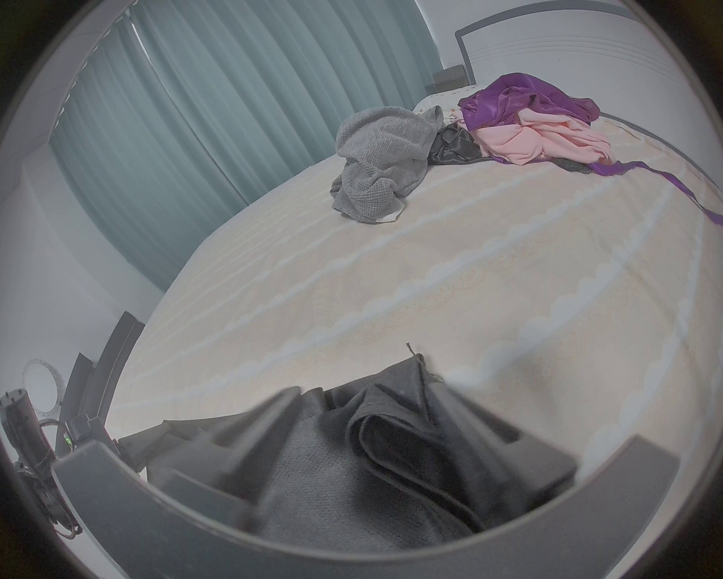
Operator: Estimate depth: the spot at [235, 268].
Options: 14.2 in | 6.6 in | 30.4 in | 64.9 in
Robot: 14.2 in
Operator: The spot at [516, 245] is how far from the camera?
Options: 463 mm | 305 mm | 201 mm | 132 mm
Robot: 132 mm
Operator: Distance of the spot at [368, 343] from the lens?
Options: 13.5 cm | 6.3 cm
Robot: 13.5 cm
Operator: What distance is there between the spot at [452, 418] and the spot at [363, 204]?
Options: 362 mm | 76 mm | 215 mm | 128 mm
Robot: 215 mm
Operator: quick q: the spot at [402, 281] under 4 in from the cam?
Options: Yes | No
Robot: No
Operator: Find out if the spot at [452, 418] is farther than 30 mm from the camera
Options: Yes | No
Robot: Yes
